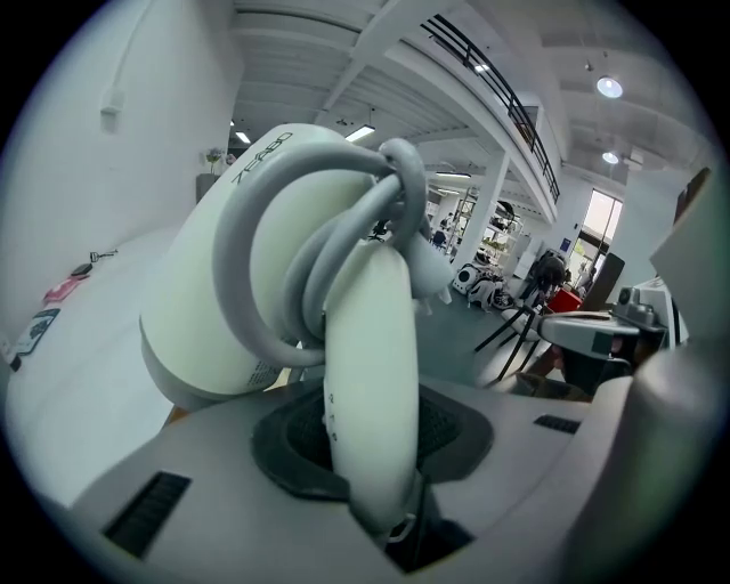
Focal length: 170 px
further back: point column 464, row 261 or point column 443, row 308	Point column 464, row 261.
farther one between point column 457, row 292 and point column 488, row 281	Point column 457, row 292.
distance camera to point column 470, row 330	168 cm.
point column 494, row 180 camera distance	201 cm.
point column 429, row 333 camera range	155 cm.
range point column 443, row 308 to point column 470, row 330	42 cm.
